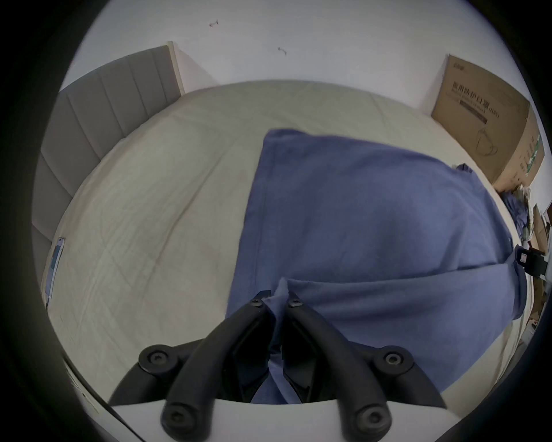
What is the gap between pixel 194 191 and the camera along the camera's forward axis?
0.178 m

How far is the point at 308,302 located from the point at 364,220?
97 mm

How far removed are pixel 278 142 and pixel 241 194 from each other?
10.3 cm

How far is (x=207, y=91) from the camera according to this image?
577 millimetres

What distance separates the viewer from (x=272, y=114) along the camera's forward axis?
30.1 centimetres

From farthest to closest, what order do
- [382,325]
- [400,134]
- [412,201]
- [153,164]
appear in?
1. [400,134]
2. [153,164]
3. [412,201]
4. [382,325]

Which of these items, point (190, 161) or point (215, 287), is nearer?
point (215, 287)

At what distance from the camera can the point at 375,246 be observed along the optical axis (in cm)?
13.4

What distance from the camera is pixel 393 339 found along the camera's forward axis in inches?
3.44

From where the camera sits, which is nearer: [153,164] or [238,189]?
[238,189]

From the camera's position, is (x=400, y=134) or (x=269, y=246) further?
(x=400, y=134)

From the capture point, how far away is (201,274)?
12.4 centimetres

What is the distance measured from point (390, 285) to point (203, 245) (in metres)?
0.171

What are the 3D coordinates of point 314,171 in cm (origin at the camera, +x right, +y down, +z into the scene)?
(4.6, -6.1, 19.0)

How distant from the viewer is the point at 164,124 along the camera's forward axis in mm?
347

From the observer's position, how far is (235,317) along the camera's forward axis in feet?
0.238

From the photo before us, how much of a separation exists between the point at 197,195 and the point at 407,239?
23.9 centimetres

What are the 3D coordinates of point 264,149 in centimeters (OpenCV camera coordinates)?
(-1.6, -10.0, 21.3)

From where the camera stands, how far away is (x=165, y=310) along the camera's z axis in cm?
10.5

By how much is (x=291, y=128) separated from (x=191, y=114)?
32.2 cm

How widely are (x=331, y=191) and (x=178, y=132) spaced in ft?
1.152

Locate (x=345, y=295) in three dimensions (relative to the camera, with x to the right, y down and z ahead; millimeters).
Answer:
(54, 58, 111)

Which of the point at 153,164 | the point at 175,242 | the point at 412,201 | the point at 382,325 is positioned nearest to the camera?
the point at 382,325
